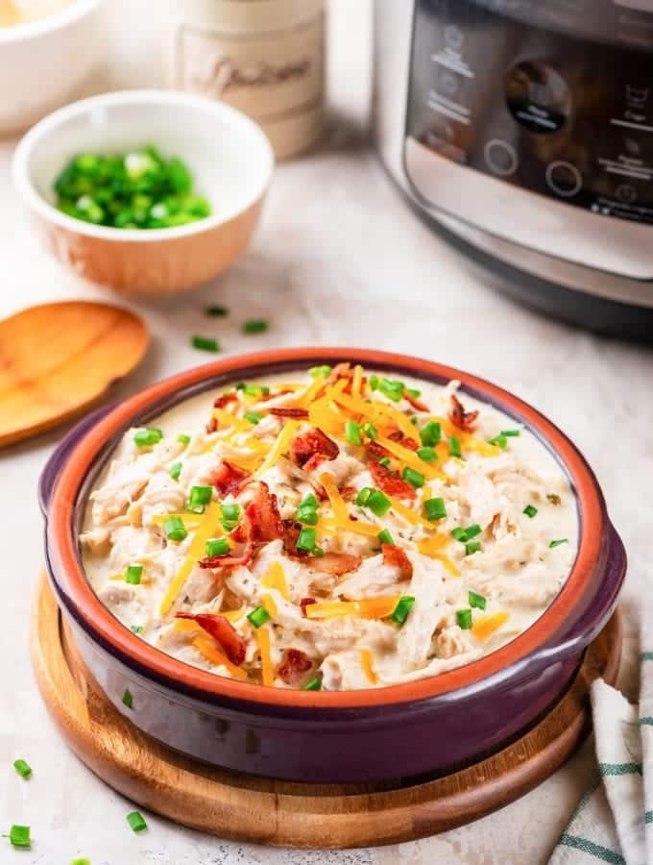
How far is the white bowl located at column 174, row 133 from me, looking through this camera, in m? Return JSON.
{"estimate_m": 0.869}

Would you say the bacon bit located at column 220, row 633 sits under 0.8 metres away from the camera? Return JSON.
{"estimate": true}

